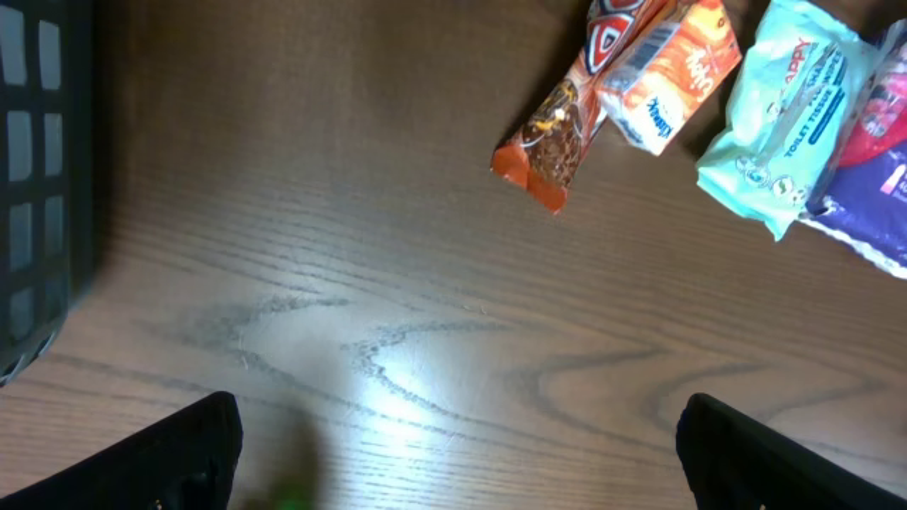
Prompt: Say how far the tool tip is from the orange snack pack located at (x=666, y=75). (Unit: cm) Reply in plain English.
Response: The Euclidean distance from the gripper fingertips to the orange snack pack located at (x=666, y=75) is 21.9 cm.

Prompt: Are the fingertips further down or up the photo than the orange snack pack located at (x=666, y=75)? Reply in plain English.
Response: The fingertips are further down in the photo.

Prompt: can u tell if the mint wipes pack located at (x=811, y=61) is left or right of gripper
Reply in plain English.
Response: The side of the gripper that the mint wipes pack located at (x=811, y=61) is on is the right.

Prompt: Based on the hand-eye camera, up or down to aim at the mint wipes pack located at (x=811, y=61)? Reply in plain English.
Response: For pointing at the mint wipes pack located at (x=811, y=61), the required shift in the wrist image is up.

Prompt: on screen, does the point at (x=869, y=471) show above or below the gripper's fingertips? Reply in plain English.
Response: The point at (x=869, y=471) appears below the gripper's fingertips in the picture.

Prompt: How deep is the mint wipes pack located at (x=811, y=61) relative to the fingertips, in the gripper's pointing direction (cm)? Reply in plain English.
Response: Along the tool axis, the mint wipes pack located at (x=811, y=61) sits beyond the tool tip by 19.9 cm.

